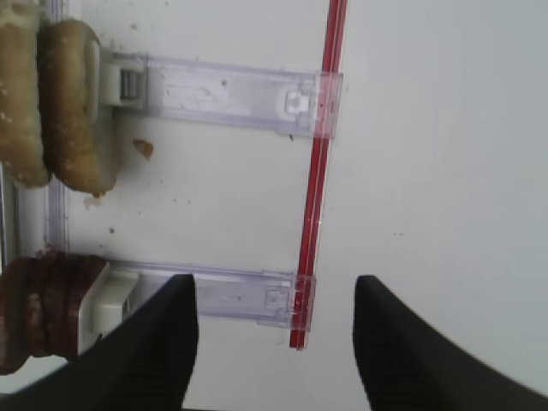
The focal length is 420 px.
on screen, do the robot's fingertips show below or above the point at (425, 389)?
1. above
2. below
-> 1
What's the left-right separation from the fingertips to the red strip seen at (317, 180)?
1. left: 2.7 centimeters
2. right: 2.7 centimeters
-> 2
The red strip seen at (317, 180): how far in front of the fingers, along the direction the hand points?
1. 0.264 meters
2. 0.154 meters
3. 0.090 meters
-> 2
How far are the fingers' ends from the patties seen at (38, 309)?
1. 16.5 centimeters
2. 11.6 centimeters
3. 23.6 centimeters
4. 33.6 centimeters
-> 1
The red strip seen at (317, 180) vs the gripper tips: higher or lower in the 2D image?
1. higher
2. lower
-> 1
